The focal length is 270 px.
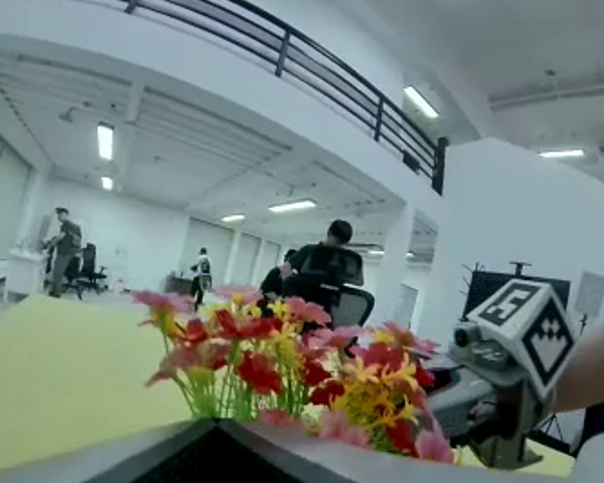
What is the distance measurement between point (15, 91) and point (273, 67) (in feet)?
10.28

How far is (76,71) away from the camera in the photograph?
1941 mm

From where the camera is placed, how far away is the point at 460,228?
12.962 feet

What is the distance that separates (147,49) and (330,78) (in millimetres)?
2038

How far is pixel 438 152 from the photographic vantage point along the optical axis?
15.011ft

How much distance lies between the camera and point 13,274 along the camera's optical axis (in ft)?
8.28

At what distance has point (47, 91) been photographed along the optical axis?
7.112 feet

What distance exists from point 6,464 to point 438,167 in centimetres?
525.4

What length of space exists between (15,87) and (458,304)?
20.285ft

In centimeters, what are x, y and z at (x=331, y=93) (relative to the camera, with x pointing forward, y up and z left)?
(315.9, 170.8, -40.4)

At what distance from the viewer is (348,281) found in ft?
4.83

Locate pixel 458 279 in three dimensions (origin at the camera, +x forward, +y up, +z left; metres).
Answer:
(3.697, -0.449, -2.138)

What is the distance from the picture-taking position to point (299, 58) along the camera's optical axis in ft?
9.39

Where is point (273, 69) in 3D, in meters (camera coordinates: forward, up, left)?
(2.716, 1.793, 0.201)

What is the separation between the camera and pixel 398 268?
3.71 metres

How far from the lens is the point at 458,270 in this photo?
3751mm
